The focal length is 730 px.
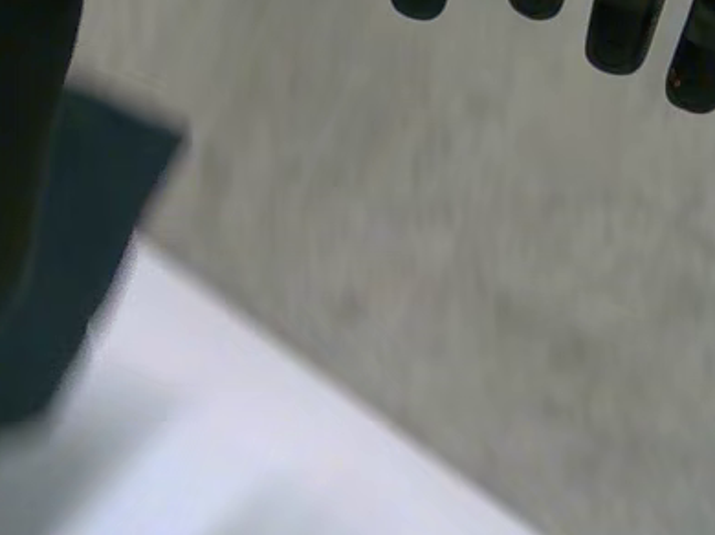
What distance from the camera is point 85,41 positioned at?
712mm

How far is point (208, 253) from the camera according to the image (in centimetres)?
71.6

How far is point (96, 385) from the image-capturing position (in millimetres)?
501

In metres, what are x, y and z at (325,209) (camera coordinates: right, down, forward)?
(-0.029, -0.053, 0.674)

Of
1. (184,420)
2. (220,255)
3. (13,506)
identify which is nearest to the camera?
(13,506)

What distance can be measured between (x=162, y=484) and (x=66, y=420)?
72 millimetres

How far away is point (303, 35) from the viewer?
65.0cm

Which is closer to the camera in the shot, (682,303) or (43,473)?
(43,473)

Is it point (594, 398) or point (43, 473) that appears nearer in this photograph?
point (43, 473)

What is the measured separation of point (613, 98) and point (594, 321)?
19.0cm

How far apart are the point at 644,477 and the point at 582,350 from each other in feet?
0.42

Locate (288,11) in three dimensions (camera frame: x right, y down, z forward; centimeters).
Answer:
(-6.1, -22.9, 65.0)

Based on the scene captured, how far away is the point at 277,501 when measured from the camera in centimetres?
49.4

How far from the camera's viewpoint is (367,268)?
67.1 centimetres

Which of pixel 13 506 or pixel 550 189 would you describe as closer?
pixel 13 506

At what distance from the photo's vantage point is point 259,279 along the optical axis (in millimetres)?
705

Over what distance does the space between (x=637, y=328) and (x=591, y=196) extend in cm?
12.1

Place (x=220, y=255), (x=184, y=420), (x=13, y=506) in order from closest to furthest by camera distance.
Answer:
(x=13, y=506), (x=184, y=420), (x=220, y=255)

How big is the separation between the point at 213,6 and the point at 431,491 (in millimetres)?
478

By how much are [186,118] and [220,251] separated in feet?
0.43

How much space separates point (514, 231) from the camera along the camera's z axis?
628 millimetres

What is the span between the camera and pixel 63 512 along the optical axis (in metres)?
0.39

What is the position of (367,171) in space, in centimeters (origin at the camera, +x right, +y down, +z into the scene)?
(1.0, -8.7, 65.6)
